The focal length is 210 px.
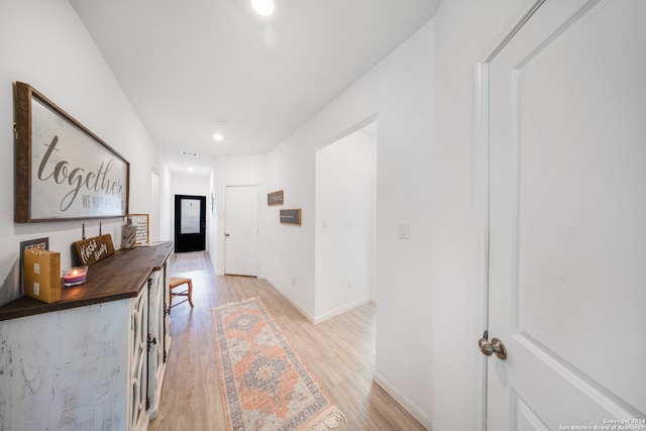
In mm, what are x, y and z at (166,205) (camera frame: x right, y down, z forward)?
(-3797, -244, 5039)

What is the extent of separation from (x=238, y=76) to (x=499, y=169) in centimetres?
199

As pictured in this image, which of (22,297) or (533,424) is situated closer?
(533,424)

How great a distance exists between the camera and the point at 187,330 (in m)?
2.34

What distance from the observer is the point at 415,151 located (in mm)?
1385

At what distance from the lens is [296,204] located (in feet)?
9.68

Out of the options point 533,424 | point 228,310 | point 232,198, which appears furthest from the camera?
point 232,198

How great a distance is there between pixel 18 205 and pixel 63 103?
633 millimetres

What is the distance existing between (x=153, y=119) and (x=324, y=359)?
3366 mm

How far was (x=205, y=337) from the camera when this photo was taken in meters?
2.21

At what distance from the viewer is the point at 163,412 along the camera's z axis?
1.39 m

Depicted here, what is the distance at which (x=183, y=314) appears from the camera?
2.70 metres

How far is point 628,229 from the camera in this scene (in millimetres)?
423

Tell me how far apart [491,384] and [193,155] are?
5.14m

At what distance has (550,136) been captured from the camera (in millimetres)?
580

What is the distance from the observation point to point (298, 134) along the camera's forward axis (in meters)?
2.94

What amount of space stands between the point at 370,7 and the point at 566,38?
1055 mm

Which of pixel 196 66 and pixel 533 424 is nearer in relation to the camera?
pixel 533 424

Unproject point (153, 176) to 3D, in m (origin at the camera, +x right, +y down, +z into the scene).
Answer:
(-3.07, -0.71, 3.78)

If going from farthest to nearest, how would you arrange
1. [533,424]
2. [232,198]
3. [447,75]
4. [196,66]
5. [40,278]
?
[232,198] > [196,66] > [447,75] > [40,278] > [533,424]

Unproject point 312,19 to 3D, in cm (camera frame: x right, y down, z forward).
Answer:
(-6, -119, 127)

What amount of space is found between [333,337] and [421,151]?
2.04 metres

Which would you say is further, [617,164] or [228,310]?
[228,310]
